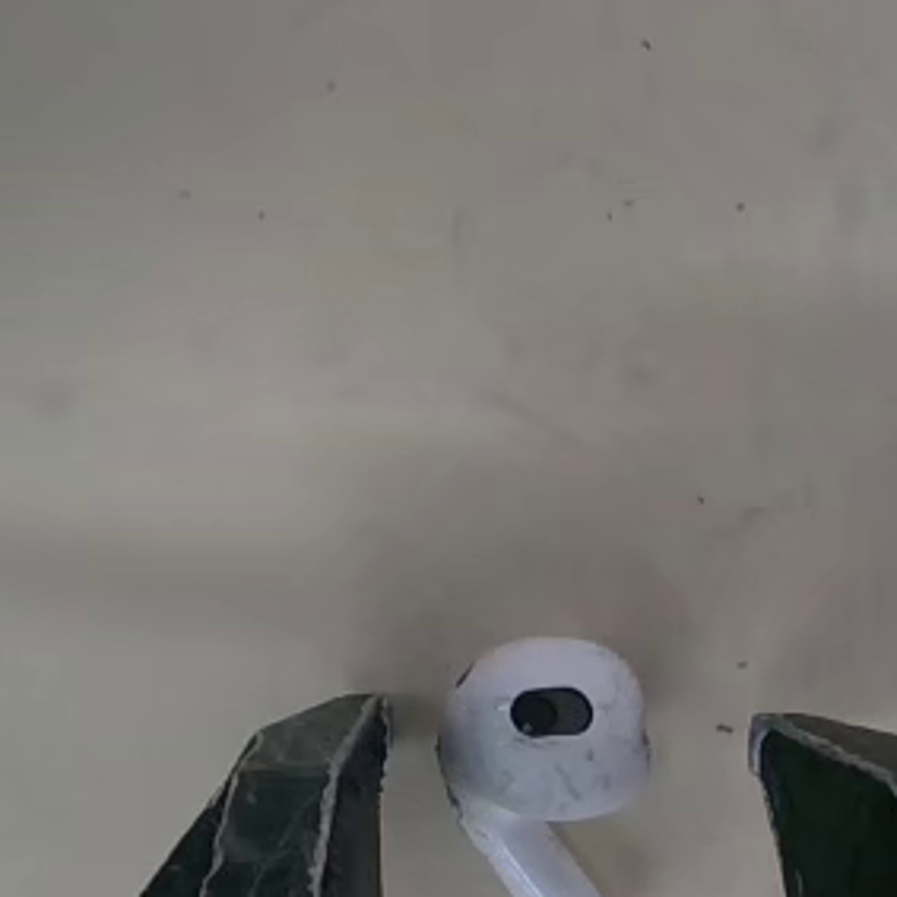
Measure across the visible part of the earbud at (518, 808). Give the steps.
True size ≈ 1.5 cm
Endpoints: (454, 808), (625, 808)
Size in the image = 625 - 454 = 171 px
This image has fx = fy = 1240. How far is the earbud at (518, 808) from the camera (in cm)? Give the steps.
Distance = focal length × true size / size in the image = 1240 × 1.5 / 171 = 10.9 cm
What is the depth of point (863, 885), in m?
0.080
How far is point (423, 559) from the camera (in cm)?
9.9
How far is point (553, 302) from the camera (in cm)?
9.6
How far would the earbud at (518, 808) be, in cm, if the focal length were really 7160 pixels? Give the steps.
Distance = focal length × true size / size in the image = 7160 × 1.5 / 171 = 62.8 cm
